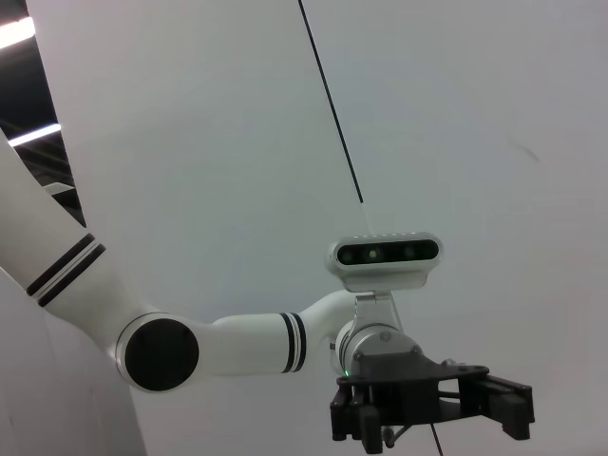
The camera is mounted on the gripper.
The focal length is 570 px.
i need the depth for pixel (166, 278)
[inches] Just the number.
32.1
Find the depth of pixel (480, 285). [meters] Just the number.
0.774
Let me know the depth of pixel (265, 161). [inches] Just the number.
31.8
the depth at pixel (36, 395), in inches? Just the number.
85.2
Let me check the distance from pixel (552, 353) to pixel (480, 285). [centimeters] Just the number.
12.6
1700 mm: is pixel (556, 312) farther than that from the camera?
no
